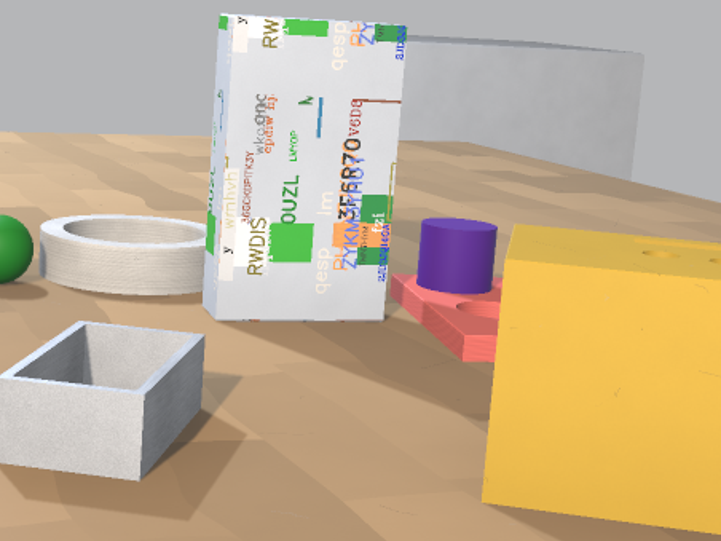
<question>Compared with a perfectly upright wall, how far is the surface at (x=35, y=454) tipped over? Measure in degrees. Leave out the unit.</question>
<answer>0</answer>
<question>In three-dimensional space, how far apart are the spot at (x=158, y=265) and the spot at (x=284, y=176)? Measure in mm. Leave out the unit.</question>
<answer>91</answer>
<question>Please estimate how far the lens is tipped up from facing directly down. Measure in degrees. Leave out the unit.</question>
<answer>79</answer>
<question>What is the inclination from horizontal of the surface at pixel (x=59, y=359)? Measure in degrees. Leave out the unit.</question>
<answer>90</answer>
